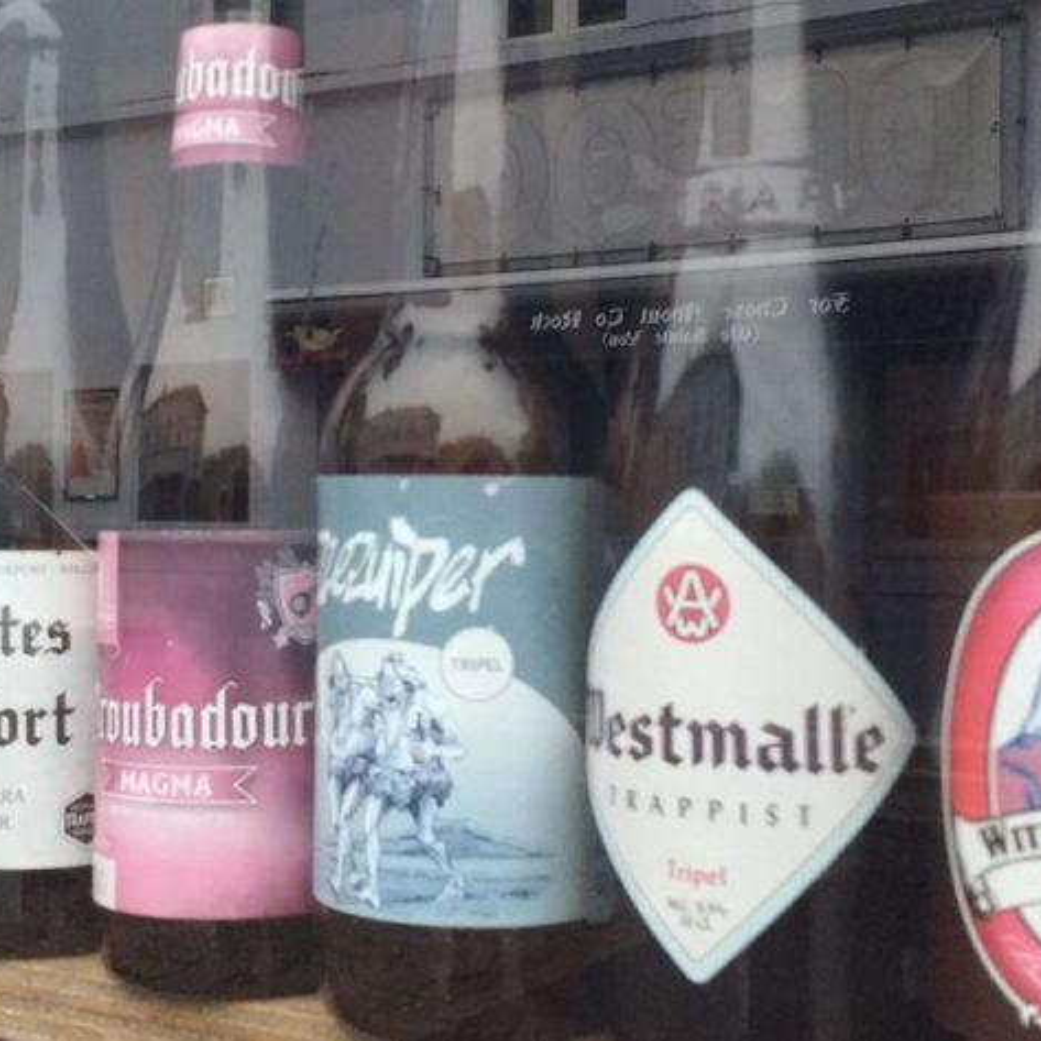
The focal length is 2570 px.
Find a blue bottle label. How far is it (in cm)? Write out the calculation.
Location: (454, 698)
Edge pixels: (454, 478), (458, 925)
Span in the image = sqrt((458 - 454)^2 + (925 - 478)^2) = 447 px
Actual span ≈ 9.0 cm
Distance from the camera = focal length * actual span / span in the image = 2570 * 9.0 / 447 = 51.7 cm
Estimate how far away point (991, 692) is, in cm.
47.5
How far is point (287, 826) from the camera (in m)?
0.555
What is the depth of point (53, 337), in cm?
67.5
